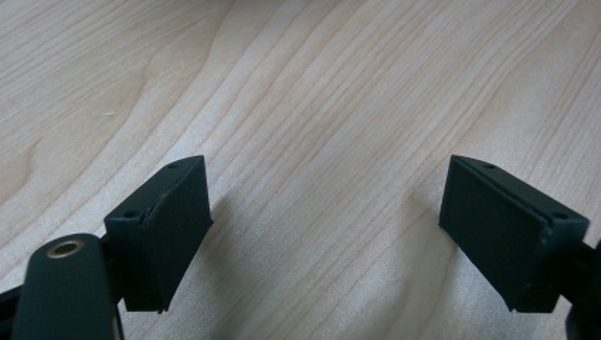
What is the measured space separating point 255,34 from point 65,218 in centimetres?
10.5

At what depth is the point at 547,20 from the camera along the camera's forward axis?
0.14m

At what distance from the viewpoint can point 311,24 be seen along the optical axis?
0.14m

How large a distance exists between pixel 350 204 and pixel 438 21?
0.10 m

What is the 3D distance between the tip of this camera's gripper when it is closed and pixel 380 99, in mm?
44

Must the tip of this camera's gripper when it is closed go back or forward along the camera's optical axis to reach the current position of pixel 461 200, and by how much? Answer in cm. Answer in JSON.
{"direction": "back", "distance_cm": 2.9}

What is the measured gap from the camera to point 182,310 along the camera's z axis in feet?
0.30

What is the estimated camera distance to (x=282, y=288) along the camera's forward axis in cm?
9.5

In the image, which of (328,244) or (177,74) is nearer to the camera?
(328,244)

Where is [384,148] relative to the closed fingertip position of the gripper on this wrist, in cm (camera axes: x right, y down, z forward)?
(2.2, -1.6, 0.1)

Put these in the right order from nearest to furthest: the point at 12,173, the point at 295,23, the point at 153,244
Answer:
the point at 153,244 → the point at 12,173 → the point at 295,23

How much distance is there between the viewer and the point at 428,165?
0.11 meters

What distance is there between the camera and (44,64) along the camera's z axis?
13.3cm

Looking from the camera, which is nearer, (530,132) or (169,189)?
(169,189)

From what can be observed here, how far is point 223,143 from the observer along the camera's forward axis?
116 millimetres

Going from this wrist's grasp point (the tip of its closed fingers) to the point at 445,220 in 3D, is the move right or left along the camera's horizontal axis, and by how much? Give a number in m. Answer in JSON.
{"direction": "right", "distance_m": 0.038}

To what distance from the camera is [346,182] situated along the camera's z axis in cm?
10.9

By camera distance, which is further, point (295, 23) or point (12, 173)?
point (295, 23)

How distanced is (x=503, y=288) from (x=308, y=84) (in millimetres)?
95

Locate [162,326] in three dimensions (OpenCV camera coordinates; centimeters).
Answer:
(-4.1, 4.6, 9.1)

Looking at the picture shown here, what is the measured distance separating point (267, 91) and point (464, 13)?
0.336 feet

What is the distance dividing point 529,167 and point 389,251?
0.06m

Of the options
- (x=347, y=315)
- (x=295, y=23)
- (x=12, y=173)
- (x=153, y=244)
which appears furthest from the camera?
(x=295, y=23)

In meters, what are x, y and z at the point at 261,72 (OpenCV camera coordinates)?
(-0.017, -0.041, 0.130)

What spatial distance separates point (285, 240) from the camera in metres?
0.10

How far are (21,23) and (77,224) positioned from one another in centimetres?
11.0

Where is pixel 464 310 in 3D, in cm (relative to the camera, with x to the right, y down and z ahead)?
(4.9, 4.2, 9.2)
